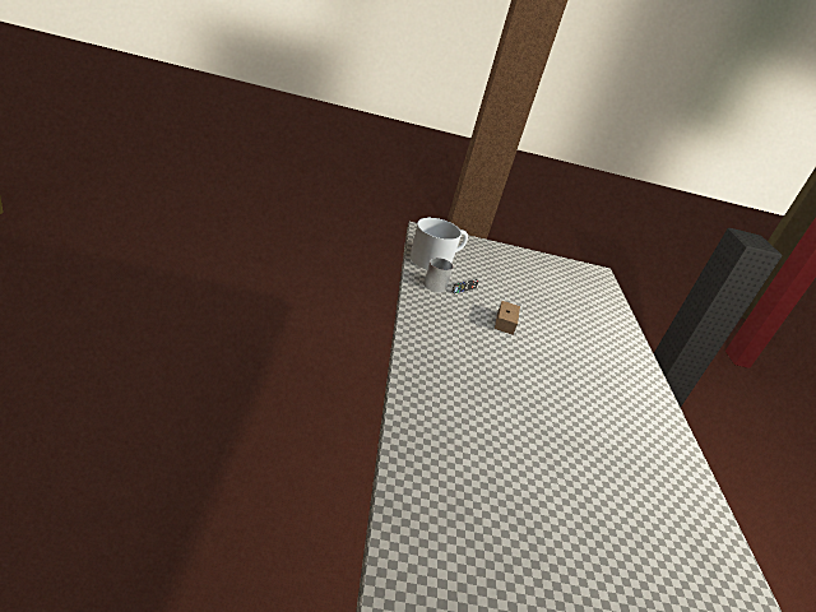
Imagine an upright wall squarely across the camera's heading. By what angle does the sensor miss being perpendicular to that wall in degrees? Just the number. 57
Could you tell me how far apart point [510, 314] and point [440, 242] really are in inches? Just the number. 9
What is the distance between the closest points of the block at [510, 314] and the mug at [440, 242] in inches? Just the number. 6
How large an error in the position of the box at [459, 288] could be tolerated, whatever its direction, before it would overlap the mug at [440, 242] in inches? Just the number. 3
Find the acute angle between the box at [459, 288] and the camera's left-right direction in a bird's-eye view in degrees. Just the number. 38
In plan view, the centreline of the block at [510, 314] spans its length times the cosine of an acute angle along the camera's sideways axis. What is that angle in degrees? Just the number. 76
